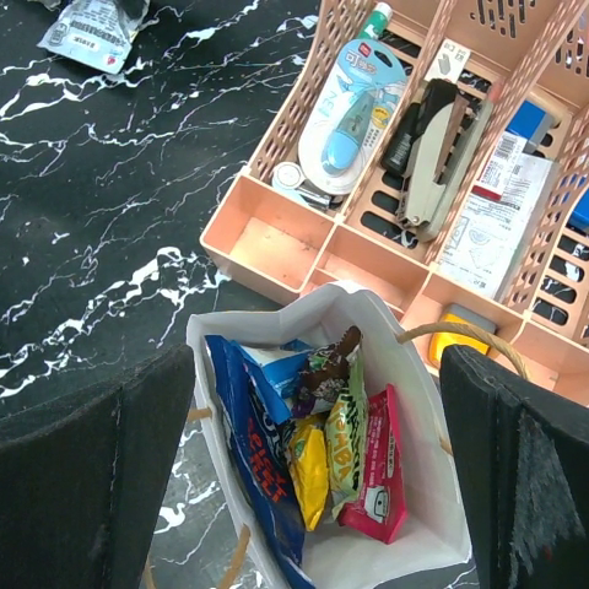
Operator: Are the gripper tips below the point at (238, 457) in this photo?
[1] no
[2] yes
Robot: 1
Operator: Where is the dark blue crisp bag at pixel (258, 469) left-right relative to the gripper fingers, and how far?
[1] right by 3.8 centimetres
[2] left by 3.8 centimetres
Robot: 2
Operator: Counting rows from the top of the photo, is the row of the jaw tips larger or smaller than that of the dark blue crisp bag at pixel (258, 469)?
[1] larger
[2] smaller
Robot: 2
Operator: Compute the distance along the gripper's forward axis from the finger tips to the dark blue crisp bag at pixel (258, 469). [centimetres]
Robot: 1.2 centimetres.
